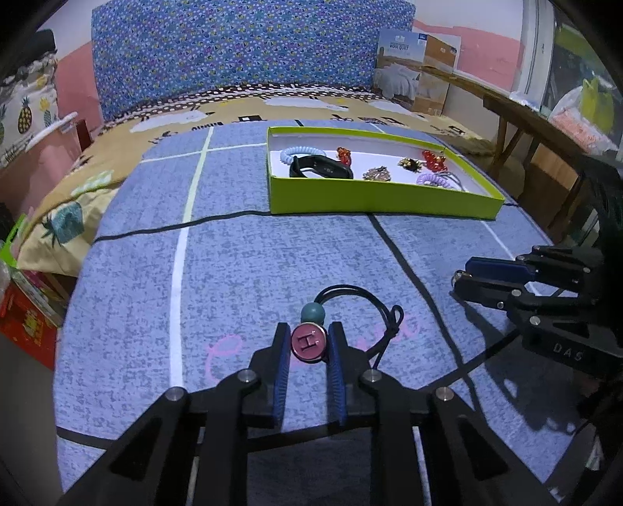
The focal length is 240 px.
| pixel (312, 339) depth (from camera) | 4.5 inches. |
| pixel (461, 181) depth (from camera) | 11.3 inches. |
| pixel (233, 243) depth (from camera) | 6.6 inches. |
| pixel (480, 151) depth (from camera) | 26.6 inches. |
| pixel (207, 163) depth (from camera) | 10.0 inches. |
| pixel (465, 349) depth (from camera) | 4.8 inches. |
